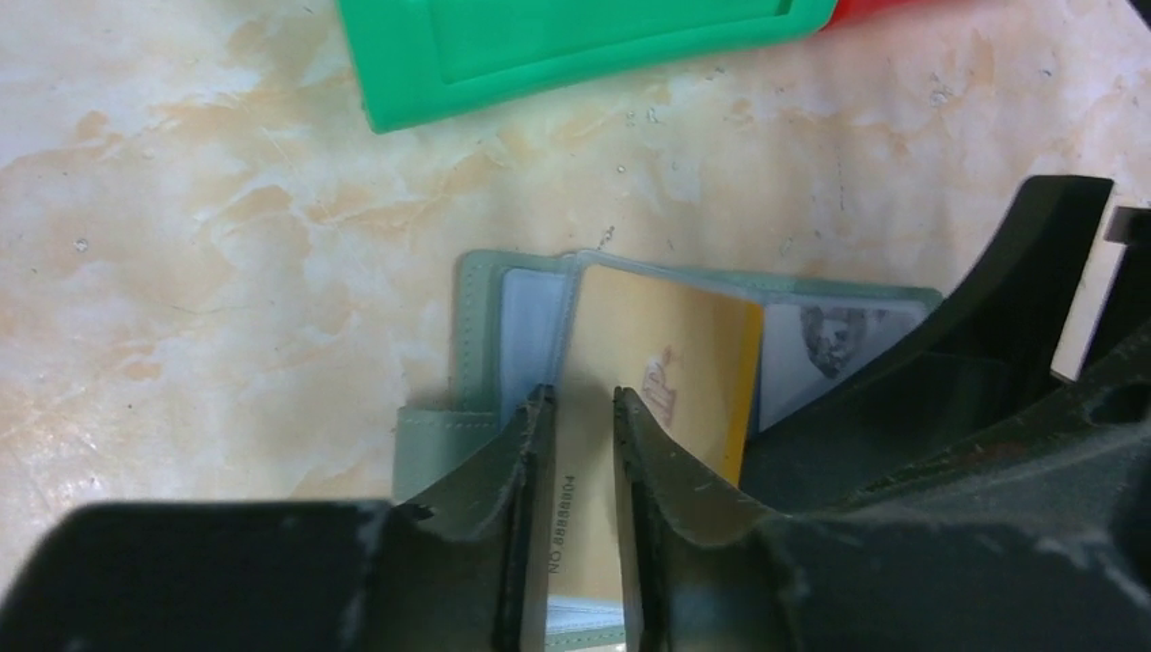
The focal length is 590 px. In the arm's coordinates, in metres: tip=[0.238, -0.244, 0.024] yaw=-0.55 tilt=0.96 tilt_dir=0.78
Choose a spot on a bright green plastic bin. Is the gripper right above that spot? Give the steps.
Bright green plastic bin: at (449, 55)
Going straight down, the gripper lands at: (577, 400)
Offset right in the picture ≈ -0.038 m
Offset up in the picture ≈ 0.069 m
Picture right, in the arm's axes = (cos(yaw), sin(yaw)) = (cos(-0.55), sin(-0.55)) = (0.853, -0.523)
Picture up, in the arm's axes = (-sin(yaw), cos(yaw)) = (0.523, 0.853)
Move = offset right · picture right + offset up · picture up = -0.038 · (0.853, -0.523) + 0.069 · (0.523, 0.853) = (0.004, 0.079) m
Goal = tip + move = (0.238, -0.244) + (0.004, 0.079) = (0.242, -0.165) m
Length of the move = √(0.004² + 0.079²) = 0.079 m
Lined up (within 0.02 m)? 0.079 ≥ 0.02, so no
